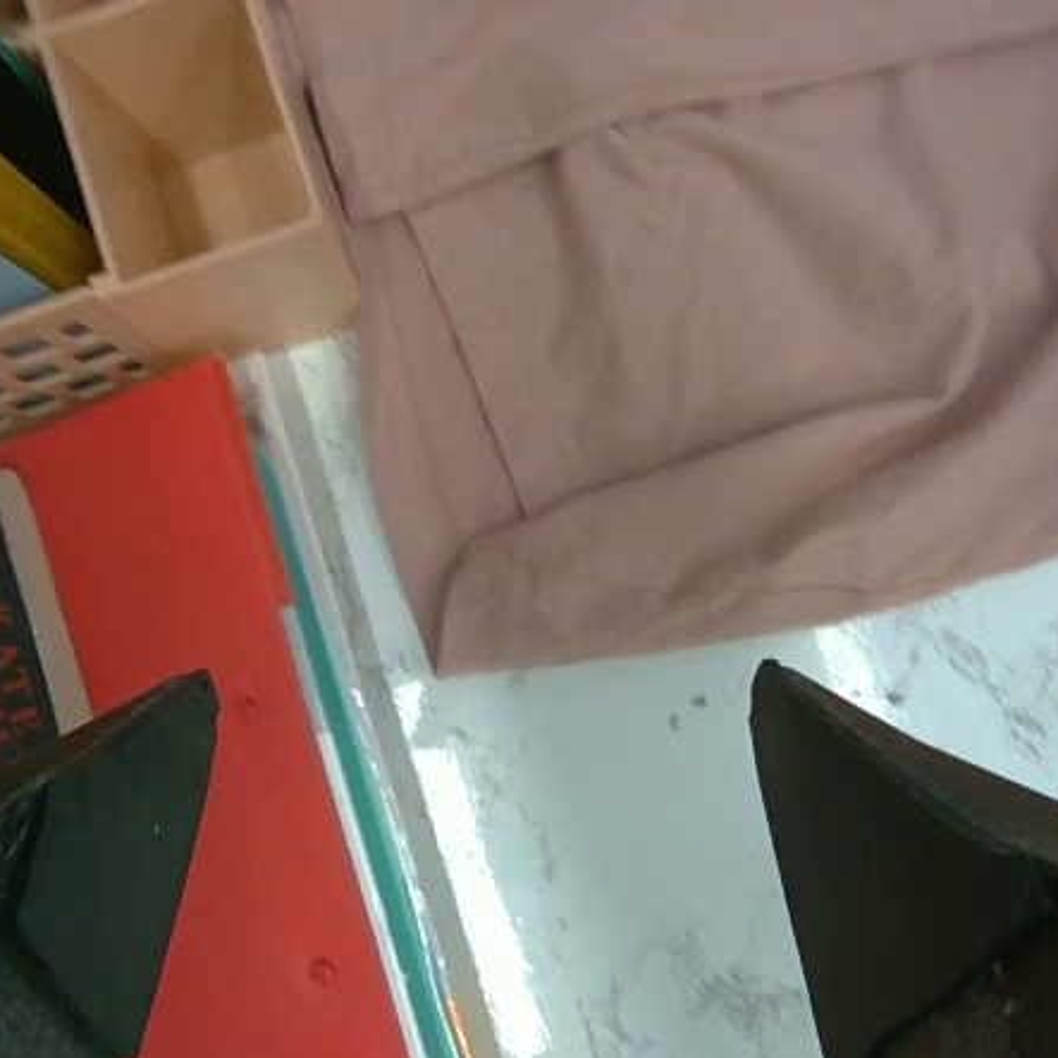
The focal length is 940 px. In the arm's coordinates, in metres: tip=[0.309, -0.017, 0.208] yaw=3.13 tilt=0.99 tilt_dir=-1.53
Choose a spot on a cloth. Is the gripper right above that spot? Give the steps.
Cloth: at (786, 311)
Spot straight below the gripper: (527, 685)
Error right in the picture ≈ 0.097 m
Error up in the picture ≈ 0.136 m
Picture right, in the arm's axes = (cos(yaw), sin(yaw)) = (cos(3.13), sin(3.13)) = (-1.000, 0.012)
Picture up, in the arm's axes = (-sin(yaw), cos(yaw)) = (-0.012, -1.000)
Move = error right × picture right + error up × picture up = 0.097 × (-1.000, 0.012) + 0.136 × (-0.012, -1.000) = (-0.099, -0.135) m
New position = tip + move = (0.309, -0.017) + (-0.099, -0.135) = (0.210, -0.152) m
Length of the move = √((-0.099)² + (-0.135)²) = 0.167 m
Lined up (within 0.02 m)? 0.167 ≥ 0.02, so no
